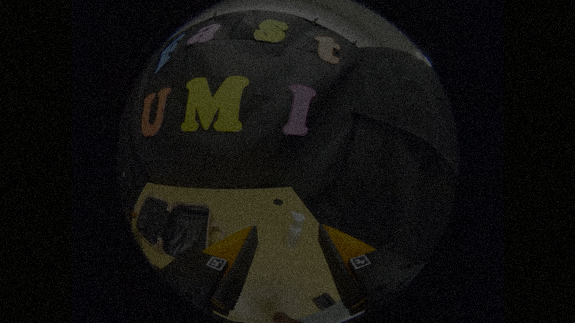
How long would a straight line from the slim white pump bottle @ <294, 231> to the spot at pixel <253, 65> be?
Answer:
842 mm
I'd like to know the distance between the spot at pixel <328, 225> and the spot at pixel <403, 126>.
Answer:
988 mm
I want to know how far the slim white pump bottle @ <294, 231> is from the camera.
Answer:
413 mm
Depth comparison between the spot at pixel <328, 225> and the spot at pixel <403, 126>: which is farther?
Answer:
The spot at pixel <328, 225>
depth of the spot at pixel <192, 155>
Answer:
594 mm
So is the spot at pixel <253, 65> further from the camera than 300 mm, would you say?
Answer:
Yes
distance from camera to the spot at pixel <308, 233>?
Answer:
540 mm
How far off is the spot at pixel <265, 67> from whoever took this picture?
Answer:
549 mm
